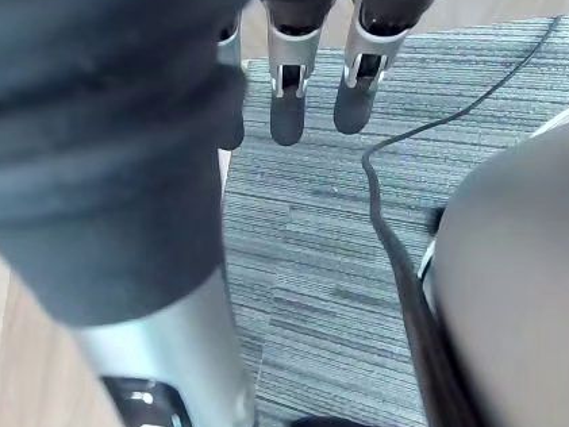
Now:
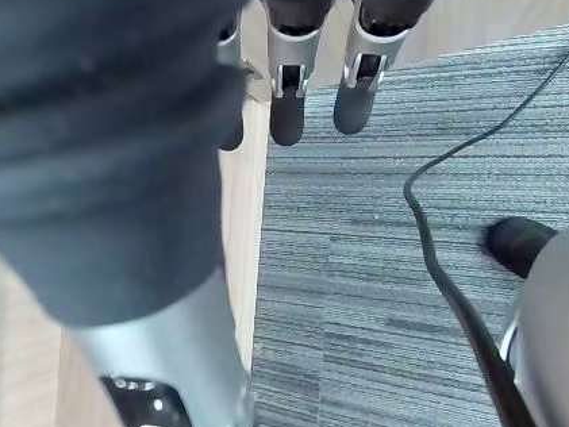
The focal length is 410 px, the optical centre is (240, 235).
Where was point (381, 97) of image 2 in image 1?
hidden
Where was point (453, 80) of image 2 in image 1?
[424, 63]
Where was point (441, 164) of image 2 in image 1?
[403, 143]
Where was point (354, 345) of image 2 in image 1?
[300, 311]
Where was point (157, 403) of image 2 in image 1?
on the gripper
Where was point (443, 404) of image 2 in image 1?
[376, 373]
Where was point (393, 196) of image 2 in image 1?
[354, 171]
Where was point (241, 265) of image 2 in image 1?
hidden
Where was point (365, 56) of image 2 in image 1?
on the gripper
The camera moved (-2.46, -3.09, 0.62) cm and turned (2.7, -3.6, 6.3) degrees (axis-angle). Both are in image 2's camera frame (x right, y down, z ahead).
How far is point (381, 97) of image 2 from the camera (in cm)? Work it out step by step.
In image 1: hidden, so can't triangulate
Estimated depth: about 60.6 cm
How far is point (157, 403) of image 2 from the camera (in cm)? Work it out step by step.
In image 1: it moves with the camera, so can't triangulate
Estimated depth: about 5.9 cm
